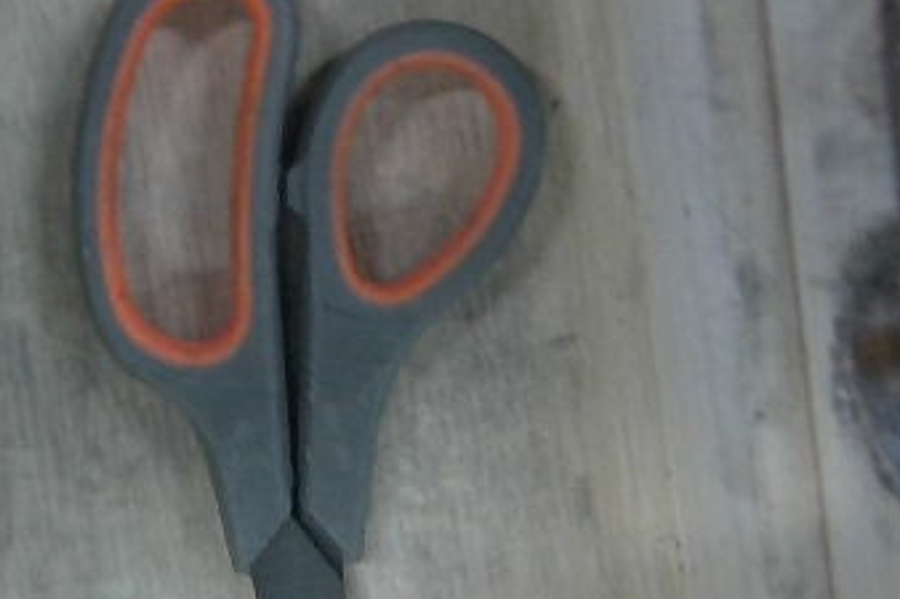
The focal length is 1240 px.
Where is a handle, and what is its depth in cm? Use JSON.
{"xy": [222, 374], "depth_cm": 20.7}
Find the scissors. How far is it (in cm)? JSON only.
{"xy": [280, 387], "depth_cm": 21.1}
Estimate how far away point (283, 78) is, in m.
0.207
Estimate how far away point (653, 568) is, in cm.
22.5
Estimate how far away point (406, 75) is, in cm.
21.2
